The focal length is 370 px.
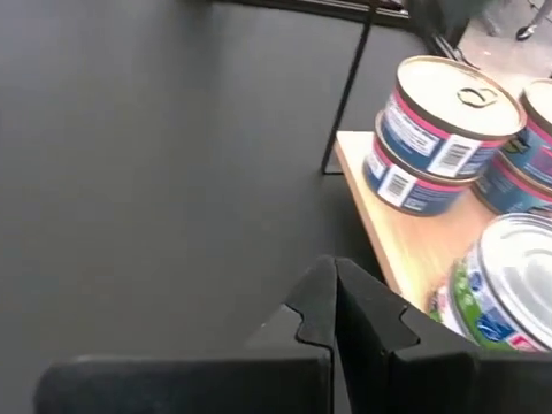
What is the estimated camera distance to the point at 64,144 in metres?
0.326

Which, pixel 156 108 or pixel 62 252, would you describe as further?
pixel 156 108

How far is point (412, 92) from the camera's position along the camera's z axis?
229 mm

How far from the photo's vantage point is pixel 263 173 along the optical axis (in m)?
0.346

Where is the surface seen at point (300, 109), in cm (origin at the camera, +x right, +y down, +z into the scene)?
(2.9, -11.0, 42.2)

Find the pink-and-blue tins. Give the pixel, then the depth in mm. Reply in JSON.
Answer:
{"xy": [435, 137], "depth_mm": 228}

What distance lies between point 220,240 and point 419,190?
15.2 centimetres

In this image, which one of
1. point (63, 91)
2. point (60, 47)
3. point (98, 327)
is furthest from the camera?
point (60, 47)

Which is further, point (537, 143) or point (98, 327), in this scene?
point (537, 143)

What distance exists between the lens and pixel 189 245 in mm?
282

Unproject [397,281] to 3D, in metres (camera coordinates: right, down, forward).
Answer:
(0.079, 0.048, 0.236)

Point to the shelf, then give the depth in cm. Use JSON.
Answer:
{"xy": [413, 235], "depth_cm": 26.8}

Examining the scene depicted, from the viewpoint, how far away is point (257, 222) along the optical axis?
0.307 meters

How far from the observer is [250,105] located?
411 millimetres

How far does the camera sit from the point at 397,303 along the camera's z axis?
73 mm

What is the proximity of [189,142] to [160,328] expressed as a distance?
180mm

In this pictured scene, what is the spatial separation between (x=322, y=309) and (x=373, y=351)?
0.039 ft

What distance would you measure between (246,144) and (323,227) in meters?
0.116

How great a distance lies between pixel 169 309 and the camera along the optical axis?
0.248m
